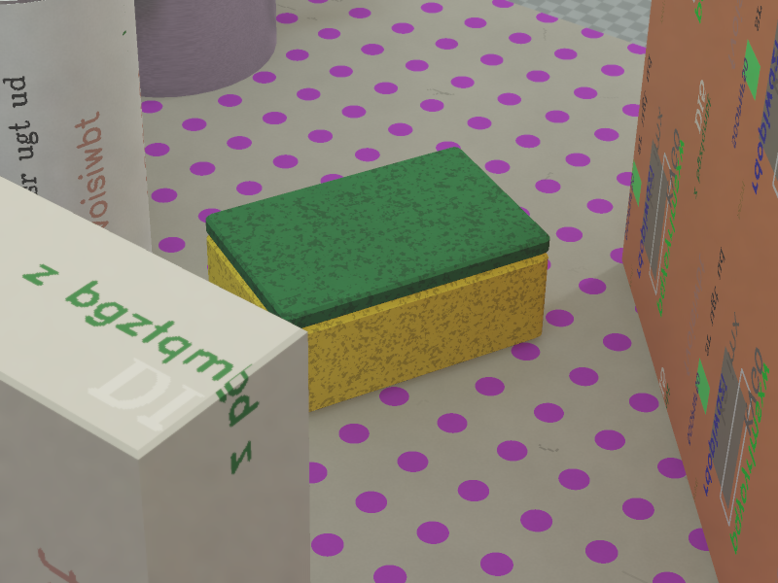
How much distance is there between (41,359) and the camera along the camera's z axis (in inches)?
11.40

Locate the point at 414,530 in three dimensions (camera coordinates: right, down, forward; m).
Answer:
(0.007, 0.066, 0.521)

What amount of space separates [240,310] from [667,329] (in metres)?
0.28

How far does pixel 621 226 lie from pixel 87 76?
19.8 cm

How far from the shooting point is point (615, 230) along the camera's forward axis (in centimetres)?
63.7

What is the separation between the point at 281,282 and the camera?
1.790 ft

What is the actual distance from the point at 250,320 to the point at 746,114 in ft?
0.67

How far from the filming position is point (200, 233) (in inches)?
24.87

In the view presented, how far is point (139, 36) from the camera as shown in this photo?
68.5 cm

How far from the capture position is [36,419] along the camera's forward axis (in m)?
0.29

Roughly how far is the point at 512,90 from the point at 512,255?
0.16 meters

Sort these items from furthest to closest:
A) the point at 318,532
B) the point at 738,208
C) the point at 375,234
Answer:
the point at 375,234
the point at 318,532
the point at 738,208

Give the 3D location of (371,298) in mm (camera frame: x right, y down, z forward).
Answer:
(-5, 2, 544)

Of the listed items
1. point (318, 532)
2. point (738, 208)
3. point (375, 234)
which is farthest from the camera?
point (375, 234)

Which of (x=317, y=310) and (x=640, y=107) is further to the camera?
(x=640, y=107)

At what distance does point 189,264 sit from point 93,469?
33.8 centimetres

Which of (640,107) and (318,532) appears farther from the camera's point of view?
(640,107)

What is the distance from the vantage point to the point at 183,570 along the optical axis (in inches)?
11.62

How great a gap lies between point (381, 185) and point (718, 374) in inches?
5.37

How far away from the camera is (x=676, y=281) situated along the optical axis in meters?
0.54

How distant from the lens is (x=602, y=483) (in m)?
0.54

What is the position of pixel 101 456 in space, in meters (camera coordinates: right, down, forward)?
(-0.042, 0.024, 0.279)

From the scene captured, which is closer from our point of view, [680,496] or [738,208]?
[738,208]
